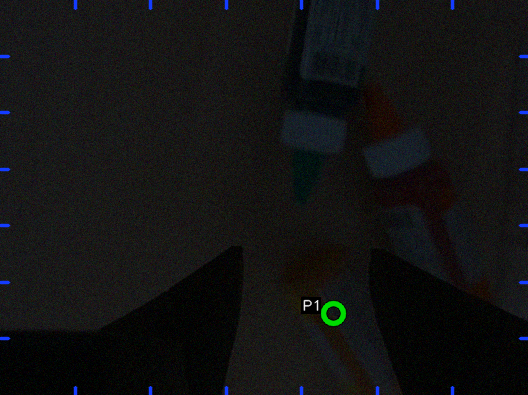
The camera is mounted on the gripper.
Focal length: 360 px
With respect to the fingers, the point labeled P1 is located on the right.
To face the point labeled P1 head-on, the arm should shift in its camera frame down.
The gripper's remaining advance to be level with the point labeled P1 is 1.3 inches.
